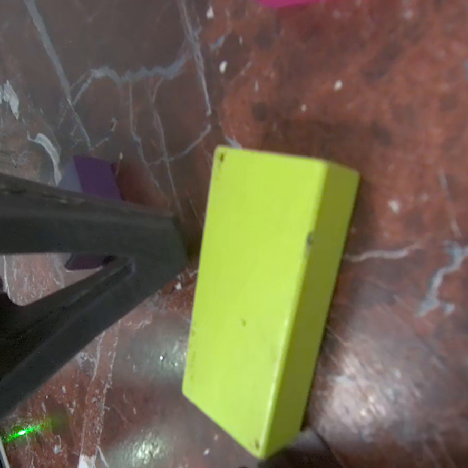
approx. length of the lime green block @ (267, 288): 0.059 m.
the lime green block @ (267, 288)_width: 0.032 m.
